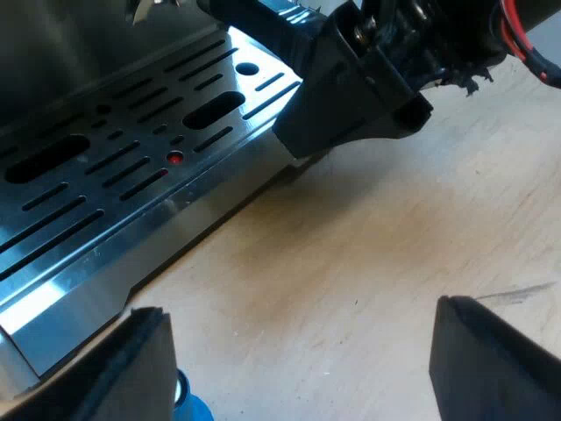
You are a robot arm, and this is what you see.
[request] How far back from the lens is the drip tray at <105, 254>? I need it in cm. Answer in JSON.
[reply] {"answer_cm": 29.5}
[request] How far back from the lens is the wooden table at <351, 263>? I need it in cm. Answer in JSON.
[reply] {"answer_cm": 37.8}
[request] what's the real distance the drip tray at <105, 254> to the wooden table at <351, 263>
I need it in cm. Answer in JSON.
[reply] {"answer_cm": 16.8}
